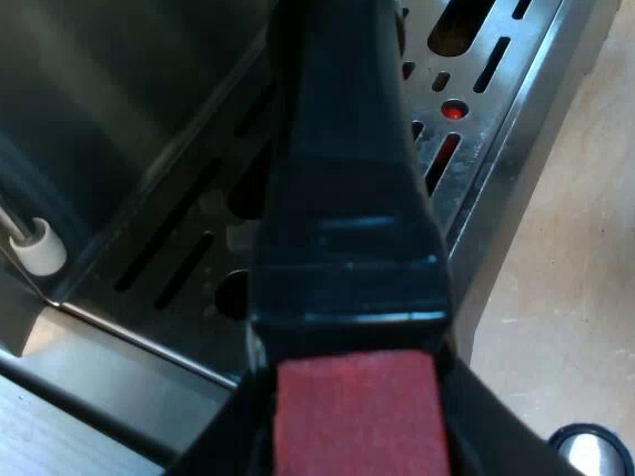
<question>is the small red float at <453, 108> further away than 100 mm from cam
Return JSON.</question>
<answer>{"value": true}</answer>
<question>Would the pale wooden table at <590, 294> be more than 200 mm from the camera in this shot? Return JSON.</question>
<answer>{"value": true}</answer>
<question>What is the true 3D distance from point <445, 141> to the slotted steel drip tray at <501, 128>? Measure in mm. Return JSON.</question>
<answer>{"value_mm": 23}</answer>
